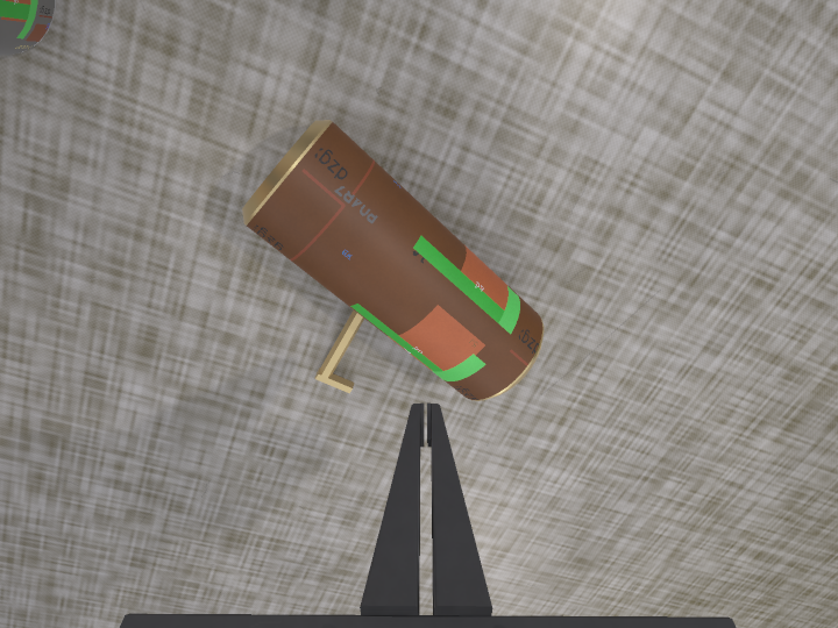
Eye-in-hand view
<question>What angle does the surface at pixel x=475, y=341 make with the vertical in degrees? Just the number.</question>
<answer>81</answer>
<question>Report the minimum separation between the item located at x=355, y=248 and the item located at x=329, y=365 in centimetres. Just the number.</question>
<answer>1.2</answer>
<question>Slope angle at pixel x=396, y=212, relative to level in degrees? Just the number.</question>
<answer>51</answer>
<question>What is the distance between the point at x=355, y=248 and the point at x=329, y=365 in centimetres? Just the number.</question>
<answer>9.5</answer>
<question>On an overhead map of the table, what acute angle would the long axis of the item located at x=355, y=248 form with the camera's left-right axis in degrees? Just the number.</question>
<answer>44</answer>
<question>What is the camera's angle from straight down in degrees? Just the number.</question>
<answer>27</answer>
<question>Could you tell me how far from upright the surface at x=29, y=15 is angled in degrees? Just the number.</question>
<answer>0</answer>
